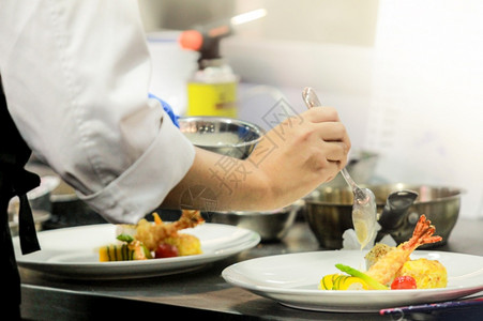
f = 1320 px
Depth comparison of the yellow gas canister near x=213, y=91 and the plated food near x=393, y=266: the farther is the yellow gas canister.
The camera is separated from the white plate near x=91, y=238 by 1.70 m.
The white plate near x=91, y=238 and the plated food near x=393, y=266 are 0.50 m apart.
